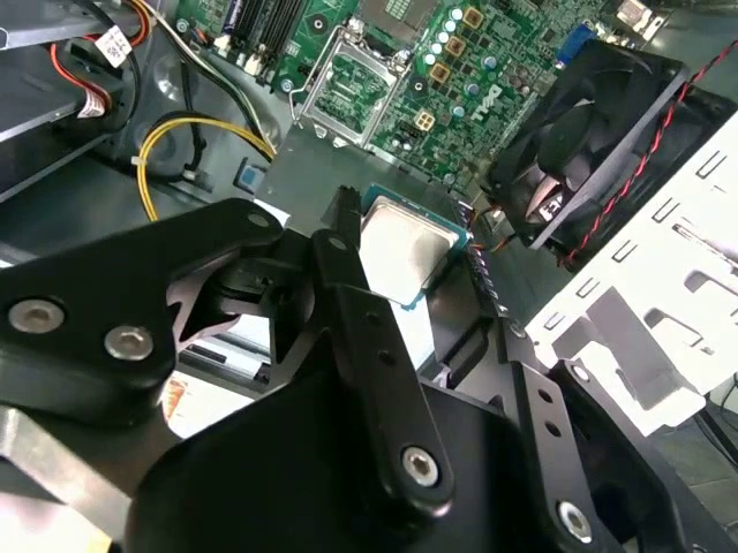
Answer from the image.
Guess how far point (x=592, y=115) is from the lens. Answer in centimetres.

~21.4 cm.

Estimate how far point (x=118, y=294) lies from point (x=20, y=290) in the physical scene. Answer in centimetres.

~1.2 cm.

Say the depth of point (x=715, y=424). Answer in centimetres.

~116.7 cm.

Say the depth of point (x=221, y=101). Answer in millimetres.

~319 mm.

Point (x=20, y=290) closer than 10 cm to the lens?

Yes.

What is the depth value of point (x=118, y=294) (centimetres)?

~7.1 cm.

